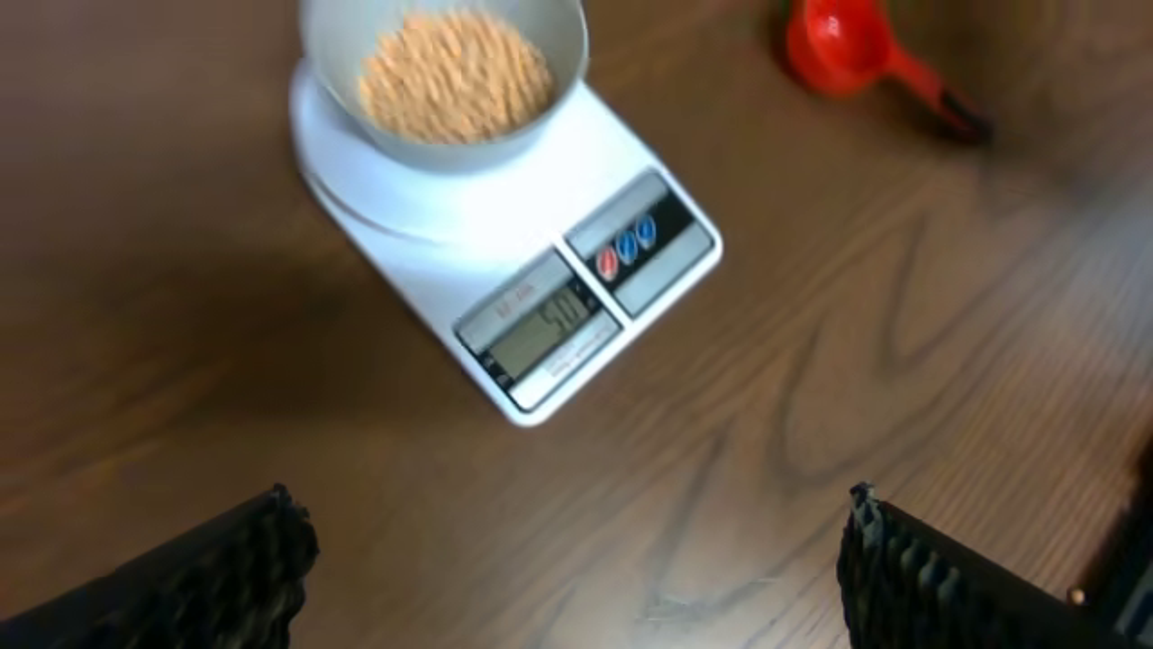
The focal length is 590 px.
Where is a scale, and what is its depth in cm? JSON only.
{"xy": [543, 251], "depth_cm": 29.4}
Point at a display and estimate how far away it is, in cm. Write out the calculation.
Pixel: (543, 330)
Edges: (500, 364), (579, 299)
Apparent size = sqrt((579 - 500)^2 + (364 - 299)^2) = 102 px
True size ≈ 5.1 cm
Depth = focal length * true size / apparent size = 590 * 5.1 / 102 = 29.5 cm
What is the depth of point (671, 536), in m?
0.29
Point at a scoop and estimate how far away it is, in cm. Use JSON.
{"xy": [847, 53], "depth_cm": 36.4}
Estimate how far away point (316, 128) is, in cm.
27.0
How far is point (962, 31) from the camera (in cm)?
41.5
